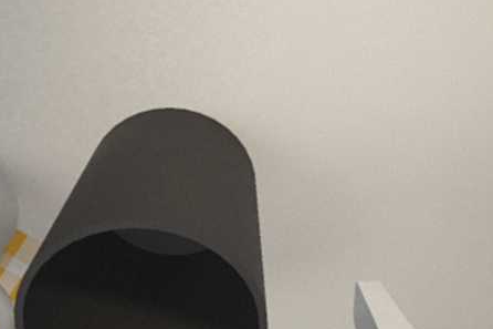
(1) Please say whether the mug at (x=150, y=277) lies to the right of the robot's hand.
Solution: nope
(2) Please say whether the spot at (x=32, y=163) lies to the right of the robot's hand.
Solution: nope
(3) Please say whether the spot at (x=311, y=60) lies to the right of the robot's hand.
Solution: yep
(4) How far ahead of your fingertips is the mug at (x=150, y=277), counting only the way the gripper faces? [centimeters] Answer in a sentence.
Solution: For the fingertips to be even with the mug at (x=150, y=277), the arm must advance 11.0 cm.
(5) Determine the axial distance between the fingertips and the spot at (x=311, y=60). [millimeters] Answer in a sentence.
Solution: The forward offset of the spot at (x=311, y=60) from the gripper's fingertips along the gripper's axis is 135 mm.
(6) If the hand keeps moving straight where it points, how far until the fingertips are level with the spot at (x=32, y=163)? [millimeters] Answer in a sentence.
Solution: Counting only the direction the gripper points, the spot at (x=32, y=163) is ahead of the jaw tips by 136 mm.
